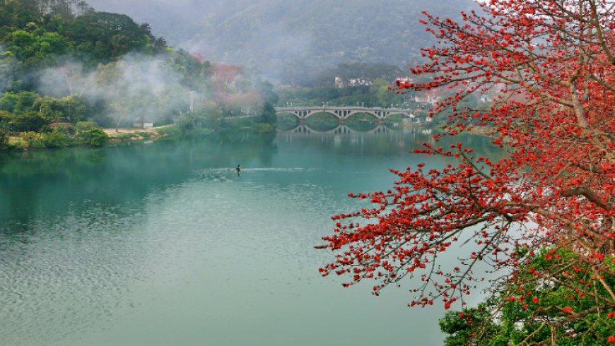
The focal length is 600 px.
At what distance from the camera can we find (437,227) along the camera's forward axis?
26.3 ft

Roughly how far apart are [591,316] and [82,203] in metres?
33.1

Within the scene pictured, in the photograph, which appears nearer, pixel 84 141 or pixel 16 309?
pixel 16 309

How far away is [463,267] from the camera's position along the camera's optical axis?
2517 centimetres

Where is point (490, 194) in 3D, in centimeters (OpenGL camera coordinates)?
(262, -31, -855)

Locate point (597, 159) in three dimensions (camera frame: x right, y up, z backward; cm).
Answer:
(515, 24, -1062)

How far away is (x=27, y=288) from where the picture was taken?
22359mm

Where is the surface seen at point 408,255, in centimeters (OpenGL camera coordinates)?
(136, -110, -803)

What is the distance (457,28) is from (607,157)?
306cm

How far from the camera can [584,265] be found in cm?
1048

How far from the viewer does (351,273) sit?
25.0 m

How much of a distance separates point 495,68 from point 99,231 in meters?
25.3

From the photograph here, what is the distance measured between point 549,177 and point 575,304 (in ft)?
12.7

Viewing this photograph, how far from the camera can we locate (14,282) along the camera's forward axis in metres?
22.9

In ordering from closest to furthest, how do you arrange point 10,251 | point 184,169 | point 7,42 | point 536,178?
point 536,178 < point 10,251 < point 184,169 < point 7,42

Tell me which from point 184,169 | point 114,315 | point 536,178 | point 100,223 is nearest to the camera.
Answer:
point 536,178

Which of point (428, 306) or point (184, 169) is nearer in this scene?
point (428, 306)

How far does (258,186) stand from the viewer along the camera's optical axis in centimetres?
4388

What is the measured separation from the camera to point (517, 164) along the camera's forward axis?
1016 cm

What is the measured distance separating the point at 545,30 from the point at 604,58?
2432mm

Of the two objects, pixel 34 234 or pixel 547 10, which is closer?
pixel 547 10

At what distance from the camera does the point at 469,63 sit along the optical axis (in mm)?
9094

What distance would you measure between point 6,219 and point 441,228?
3120cm
